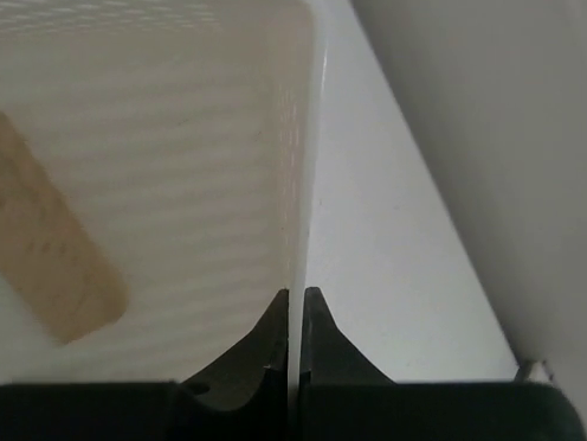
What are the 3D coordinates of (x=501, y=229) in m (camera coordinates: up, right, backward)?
(-0.010, 0.224, -0.492)

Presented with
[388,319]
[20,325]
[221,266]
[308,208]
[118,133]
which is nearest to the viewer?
[20,325]

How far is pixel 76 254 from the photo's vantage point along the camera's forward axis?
0.226 metres

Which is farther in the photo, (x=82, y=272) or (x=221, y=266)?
(x=221, y=266)

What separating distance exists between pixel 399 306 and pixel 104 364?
0.738 ft

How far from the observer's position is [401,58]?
0.447 m

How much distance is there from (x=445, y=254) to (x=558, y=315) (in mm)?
208

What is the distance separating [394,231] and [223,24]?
0.648 feet

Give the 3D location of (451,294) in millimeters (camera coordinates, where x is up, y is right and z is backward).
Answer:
(-67, 144, -417)

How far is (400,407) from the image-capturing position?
32mm

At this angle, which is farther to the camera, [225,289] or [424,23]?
[424,23]

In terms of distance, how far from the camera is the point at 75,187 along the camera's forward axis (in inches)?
8.98

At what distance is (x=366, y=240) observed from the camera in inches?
13.85

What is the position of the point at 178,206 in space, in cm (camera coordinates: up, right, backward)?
(0.7, -6.2, -25.7)

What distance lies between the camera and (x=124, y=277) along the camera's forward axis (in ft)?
0.782

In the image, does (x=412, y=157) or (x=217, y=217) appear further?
(x=412, y=157)

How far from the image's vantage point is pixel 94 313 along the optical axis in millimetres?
228

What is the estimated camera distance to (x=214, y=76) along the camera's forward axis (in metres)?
0.280

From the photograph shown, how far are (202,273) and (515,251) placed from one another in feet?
1.236

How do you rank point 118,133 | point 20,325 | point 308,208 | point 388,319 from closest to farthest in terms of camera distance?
point 20,325
point 118,133
point 308,208
point 388,319

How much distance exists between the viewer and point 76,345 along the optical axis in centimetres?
22.3

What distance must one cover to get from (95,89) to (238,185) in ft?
0.294

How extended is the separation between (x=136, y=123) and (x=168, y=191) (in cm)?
3.8
